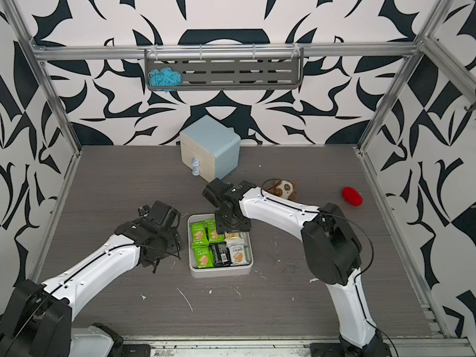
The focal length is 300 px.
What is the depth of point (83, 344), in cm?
54.4
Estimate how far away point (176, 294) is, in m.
0.86
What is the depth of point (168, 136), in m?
1.23
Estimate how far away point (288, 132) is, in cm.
122.6
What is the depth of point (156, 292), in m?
0.87
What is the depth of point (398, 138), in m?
1.05
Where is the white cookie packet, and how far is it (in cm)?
(235, 247), 91.5 cm
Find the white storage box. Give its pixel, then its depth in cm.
(195, 271), 85.7 cm
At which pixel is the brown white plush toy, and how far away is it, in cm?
(285, 189), 105.0 cm
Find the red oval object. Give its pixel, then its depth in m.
(353, 196), 1.072 m
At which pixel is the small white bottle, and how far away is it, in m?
(196, 162), 1.062 m
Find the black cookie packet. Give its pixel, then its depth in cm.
(220, 252), 90.4 cm
